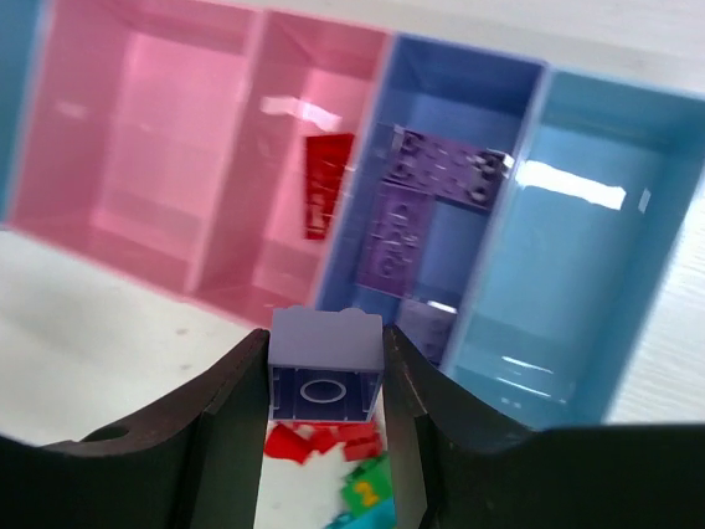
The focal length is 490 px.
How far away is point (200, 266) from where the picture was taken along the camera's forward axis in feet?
0.91

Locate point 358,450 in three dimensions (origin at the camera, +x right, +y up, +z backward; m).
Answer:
(0.004, -0.119, -0.312)

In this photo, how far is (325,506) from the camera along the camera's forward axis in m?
0.34

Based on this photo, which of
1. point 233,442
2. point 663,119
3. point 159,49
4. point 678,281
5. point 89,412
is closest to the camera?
point 233,442

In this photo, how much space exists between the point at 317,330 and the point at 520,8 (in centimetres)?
25.0

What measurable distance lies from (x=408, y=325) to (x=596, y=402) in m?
0.10

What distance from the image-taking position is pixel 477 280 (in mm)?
231

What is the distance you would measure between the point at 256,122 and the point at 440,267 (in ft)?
0.45

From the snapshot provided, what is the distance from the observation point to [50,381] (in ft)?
1.33

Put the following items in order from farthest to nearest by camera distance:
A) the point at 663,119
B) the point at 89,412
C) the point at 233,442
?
the point at 89,412, the point at 663,119, the point at 233,442

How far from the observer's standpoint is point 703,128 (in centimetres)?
21.7

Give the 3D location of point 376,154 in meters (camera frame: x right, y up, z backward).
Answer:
(0.013, 0.059, -0.264)

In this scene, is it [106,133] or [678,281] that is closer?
[678,281]

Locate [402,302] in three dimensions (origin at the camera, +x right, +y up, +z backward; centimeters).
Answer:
(3.0, -2.3, -29.1)

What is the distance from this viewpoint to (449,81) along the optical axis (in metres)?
0.28

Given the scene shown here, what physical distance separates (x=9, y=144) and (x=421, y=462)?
430mm

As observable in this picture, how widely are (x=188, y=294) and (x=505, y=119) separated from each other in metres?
0.21

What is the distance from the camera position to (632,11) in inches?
10.66

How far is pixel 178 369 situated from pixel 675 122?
1.136 ft

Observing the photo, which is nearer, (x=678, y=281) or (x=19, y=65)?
(x=678, y=281)

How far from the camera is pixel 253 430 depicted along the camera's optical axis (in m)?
0.11

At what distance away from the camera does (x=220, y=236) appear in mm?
286

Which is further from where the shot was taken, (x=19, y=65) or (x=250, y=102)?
(x=19, y=65)
